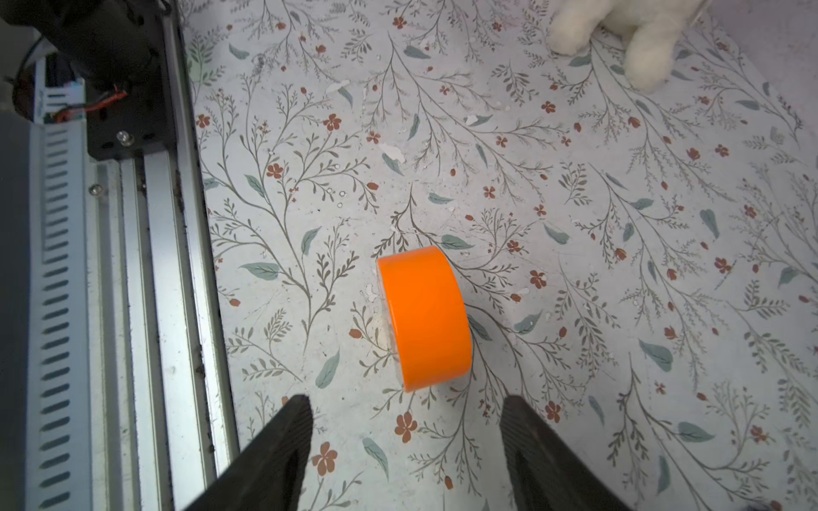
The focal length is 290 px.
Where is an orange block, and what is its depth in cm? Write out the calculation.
Pixel: (419, 282)
Edges: (390, 325), (464, 308)
Size in the image = √((464 − 390)² + (325 − 308)²) = 76 px
Actual size ≈ 3.3 cm
Depth = focal length × actual size / size in the image = 290 × 3.3 / 76 = 12.6 cm
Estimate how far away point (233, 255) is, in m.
0.25
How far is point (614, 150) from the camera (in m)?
0.33
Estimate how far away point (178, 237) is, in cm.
25.5
